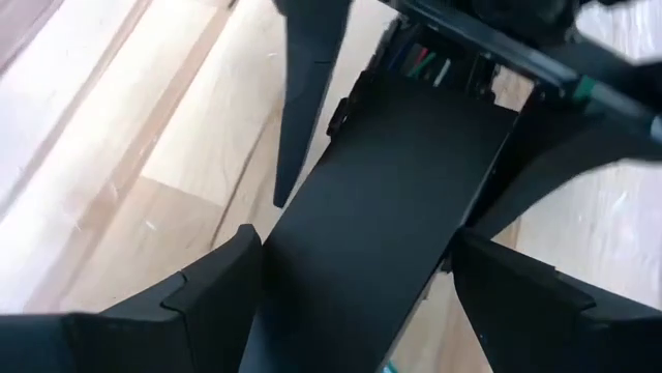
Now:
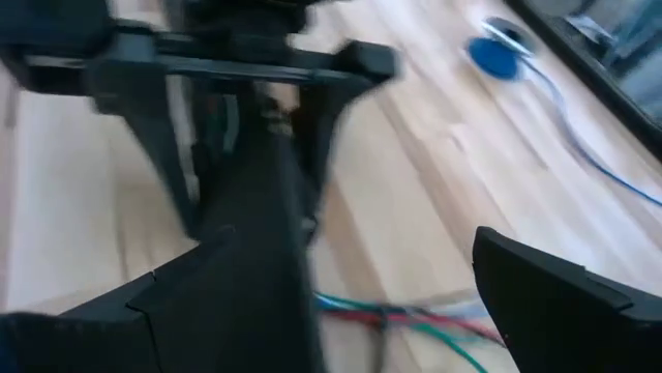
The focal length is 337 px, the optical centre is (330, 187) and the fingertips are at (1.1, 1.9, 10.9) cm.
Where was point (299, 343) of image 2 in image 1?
out of view
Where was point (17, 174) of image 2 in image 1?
[207, 55]
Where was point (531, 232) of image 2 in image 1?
out of view
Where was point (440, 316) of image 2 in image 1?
out of view
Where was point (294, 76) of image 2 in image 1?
[539, 71]
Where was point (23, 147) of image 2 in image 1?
[226, 31]
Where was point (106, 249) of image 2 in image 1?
[229, 165]
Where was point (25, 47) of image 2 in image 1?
out of view
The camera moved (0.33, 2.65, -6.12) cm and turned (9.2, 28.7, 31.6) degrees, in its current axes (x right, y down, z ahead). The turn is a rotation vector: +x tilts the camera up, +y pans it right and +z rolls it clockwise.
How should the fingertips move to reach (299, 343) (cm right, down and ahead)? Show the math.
In image 1: out of view, so can't triangulate
Estimated depth ≈ 13.4 cm
Right of the camera = (x - centre x) * depth / focal length = (299 - 330) * 13.4 / 337 = -1.2 cm
Down from the camera = (y - centre y) * depth / focal length = (343 - 187) * 13.4 / 337 = 6.2 cm
Offset = (right, down, depth) - fingertips = (-1.2, 6.2, 13.4) - (1.1, 1.9, 10.9) = (-2.3, 4.3, 2.5) cm
Between the fingers? no
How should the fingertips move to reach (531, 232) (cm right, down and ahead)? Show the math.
In image 1: out of view, so can't triangulate
Estimated depth ≈ 28.0 cm
Right of the camera = (x - centre x) * depth / focal length = (531 - 330) * 28.0 / 337 = 16.7 cm
Down from the camera = (y - centre y) * depth / focal length = (232 - 187) * 28.0 / 337 = 3.7 cm
Offset = (right, down, depth) - fingertips = (16.7, 3.7, 28.0) - (1.1, 1.9, 10.9) = (15.6, 1.8, 17.1) cm
Between the fingers? no
